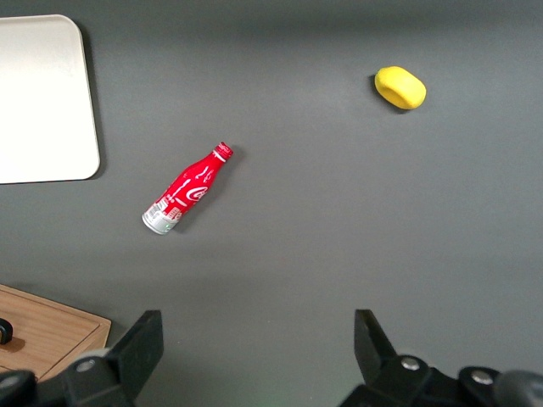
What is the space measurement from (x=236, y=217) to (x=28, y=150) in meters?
0.388

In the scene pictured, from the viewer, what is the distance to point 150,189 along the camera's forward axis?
58.3 centimetres

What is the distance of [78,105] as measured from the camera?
564mm

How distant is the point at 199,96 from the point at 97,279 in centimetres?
38.6

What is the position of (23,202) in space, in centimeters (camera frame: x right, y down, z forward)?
(-45.7, -0.3, 58.7)

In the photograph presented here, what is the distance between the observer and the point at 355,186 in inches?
22.53

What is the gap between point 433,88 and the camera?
1.769ft

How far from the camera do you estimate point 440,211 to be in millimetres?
574

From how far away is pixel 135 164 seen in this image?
1.895 feet

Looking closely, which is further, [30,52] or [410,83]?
[30,52]

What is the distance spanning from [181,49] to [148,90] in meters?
0.089

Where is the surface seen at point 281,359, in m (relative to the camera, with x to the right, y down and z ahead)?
(0.011, 0.300, 0.625)

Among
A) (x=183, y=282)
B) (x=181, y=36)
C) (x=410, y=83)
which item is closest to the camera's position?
(x=410, y=83)

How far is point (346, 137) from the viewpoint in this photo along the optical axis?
56.1 cm

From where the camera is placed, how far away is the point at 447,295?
599 millimetres

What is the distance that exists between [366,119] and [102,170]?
470 mm

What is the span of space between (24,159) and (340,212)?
0.571 m

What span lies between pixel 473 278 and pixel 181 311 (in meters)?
0.543

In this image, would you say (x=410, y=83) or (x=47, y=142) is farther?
(x=47, y=142)

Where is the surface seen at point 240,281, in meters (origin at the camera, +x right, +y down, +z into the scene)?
(-0.064, 0.144, 0.604)

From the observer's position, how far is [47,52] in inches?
21.73

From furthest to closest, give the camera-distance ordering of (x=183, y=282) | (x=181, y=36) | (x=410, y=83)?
(x=183, y=282) > (x=181, y=36) > (x=410, y=83)
